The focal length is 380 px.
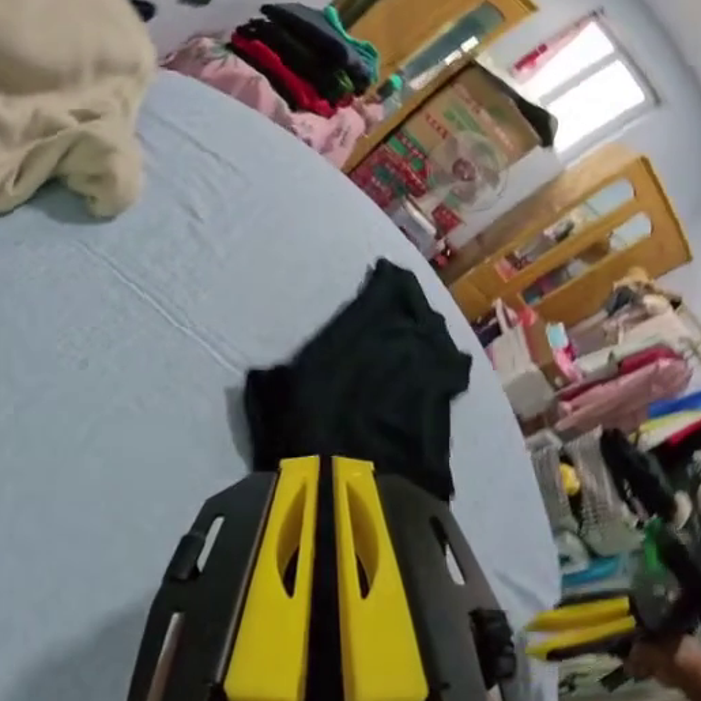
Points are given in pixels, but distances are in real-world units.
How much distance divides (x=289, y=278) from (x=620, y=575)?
88.55 inches

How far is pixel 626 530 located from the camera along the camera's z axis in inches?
58.62

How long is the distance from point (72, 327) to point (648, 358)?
317.0 centimetres

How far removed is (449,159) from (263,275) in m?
2.973

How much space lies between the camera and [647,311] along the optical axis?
283.6 centimetres

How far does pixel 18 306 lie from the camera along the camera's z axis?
294 millimetres

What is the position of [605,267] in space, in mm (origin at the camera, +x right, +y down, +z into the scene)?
(2630, -1036, 3636)

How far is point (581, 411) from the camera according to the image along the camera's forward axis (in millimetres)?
2540

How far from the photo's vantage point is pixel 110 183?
1.286 ft

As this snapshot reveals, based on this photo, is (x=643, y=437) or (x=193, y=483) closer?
(x=193, y=483)

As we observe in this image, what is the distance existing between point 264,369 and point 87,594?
0.295 metres

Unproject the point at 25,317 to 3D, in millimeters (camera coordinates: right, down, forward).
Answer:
(-302, -55, 293)

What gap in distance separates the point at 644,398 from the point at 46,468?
10.414 feet

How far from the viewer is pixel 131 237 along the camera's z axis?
0.438 m

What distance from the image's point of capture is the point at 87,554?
0.218 meters

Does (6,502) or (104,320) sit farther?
(104,320)

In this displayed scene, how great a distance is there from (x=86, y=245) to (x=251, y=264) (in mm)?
232

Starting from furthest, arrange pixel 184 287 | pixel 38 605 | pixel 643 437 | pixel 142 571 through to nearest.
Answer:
pixel 643 437 → pixel 184 287 → pixel 142 571 → pixel 38 605

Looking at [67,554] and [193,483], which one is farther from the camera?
[193,483]

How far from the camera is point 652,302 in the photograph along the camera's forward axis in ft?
9.181

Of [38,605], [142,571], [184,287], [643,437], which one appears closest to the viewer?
[38,605]

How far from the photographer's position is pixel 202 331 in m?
0.425

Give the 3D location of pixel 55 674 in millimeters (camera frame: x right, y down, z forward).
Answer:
(-209, 204, 147)
